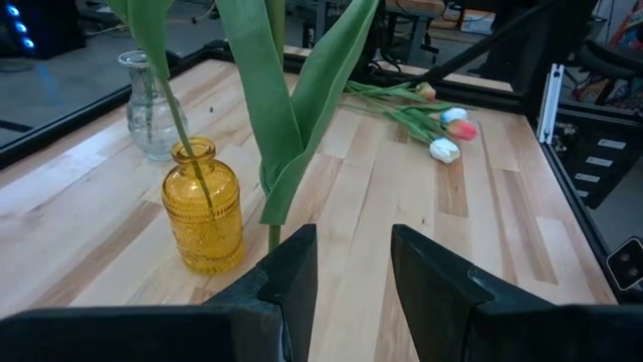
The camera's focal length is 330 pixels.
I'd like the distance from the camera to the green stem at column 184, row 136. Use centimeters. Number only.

23.4

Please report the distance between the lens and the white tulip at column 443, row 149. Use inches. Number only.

19.4

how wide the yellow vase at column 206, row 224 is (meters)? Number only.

0.059

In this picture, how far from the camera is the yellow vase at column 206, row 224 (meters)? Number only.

0.273

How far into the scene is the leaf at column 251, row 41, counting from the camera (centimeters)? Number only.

9.5

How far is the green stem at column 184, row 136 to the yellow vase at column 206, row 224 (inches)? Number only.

3.1

